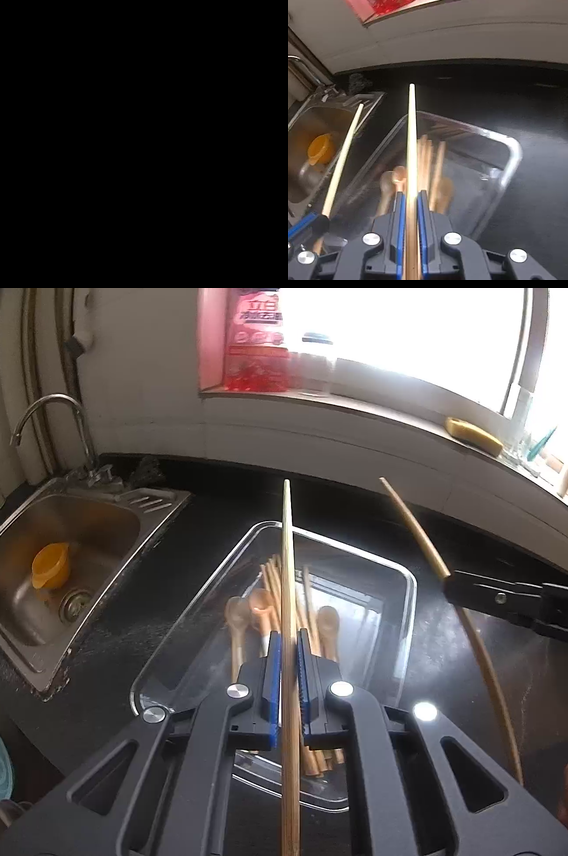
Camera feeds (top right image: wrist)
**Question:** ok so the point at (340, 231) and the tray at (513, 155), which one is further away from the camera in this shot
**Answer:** point at (340, 231)

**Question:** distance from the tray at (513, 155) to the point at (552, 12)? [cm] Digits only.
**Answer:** 21.8

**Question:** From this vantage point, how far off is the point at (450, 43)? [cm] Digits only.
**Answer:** 37.7

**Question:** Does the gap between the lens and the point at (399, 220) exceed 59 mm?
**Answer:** Yes.

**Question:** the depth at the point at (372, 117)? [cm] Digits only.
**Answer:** 47.8

